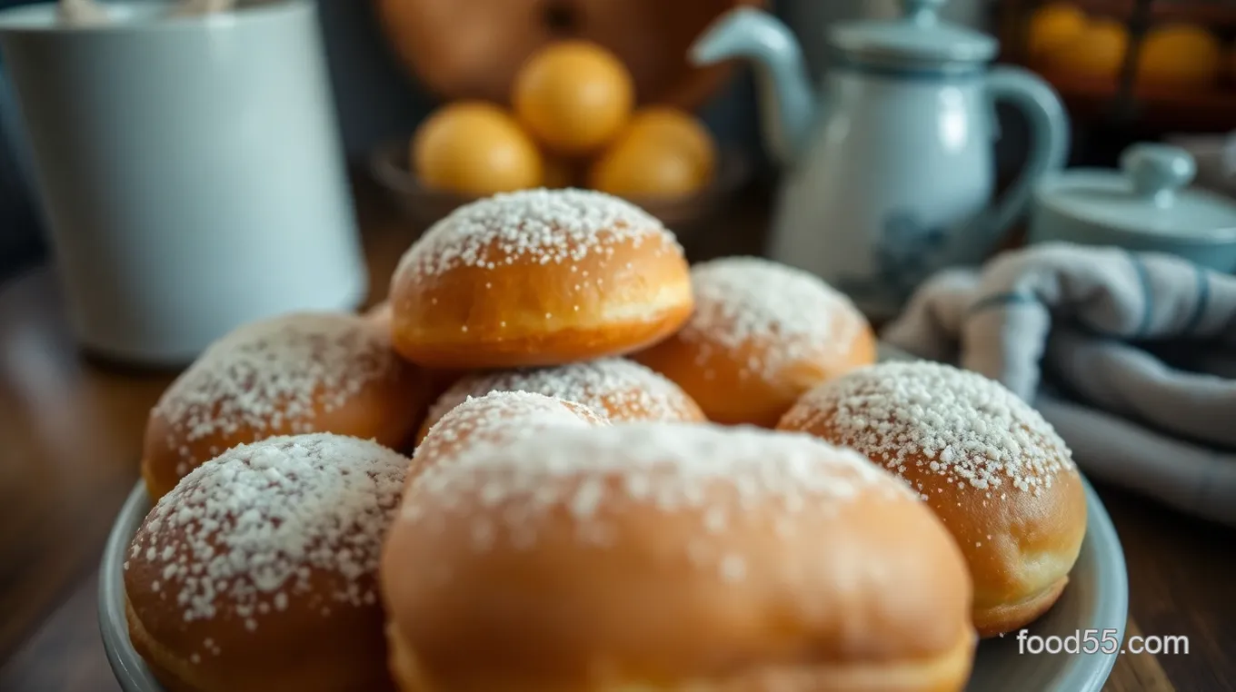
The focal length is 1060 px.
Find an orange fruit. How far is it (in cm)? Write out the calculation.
Location: (474, 151)
Edges: (412, 141), (543, 163)
Apparent span = √((543 − 412)² + (163 − 141)²) = 133 px
Real span ≈ 6.9 cm
Distance from the camera = focal length × real span / apparent span = 1060 × 6.9 / 133 = 55.0 cm
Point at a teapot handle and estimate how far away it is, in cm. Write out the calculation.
Location: (1040, 141)
Edges: (994, 245), (1036, 75)
Apparent span = √((1036 − 994)² + (245 − 75)²) = 175 px
Real span ≈ 8.4 cm
Distance from the camera = focal length × real span / apparent span = 1060 × 8.4 / 175 = 50.9 cm
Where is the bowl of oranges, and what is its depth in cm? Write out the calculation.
Location: (560, 144)
Edges: (374, 153), (738, 156)
Apparent span = √((738 − 374)² + (156 − 153)²) = 364 px
Real span ≈ 19.3 cm
Distance from the camera = focal length × real span / apparent span = 1060 × 19.3 / 364 = 56.2 cm
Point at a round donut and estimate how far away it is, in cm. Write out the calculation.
Location: (967, 475)
Edges: (855, 370), (1068, 574)
Apparent span = √((1068 − 855)² + (574 − 370)²) = 295 px
Real span ≈ 8.5 cm
Distance from the camera = focal length × real span / apparent span = 1060 × 8.5 / 295 = 30.5 cm
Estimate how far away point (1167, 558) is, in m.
0.37
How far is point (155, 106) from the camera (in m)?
0.43
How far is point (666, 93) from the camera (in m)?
0.66
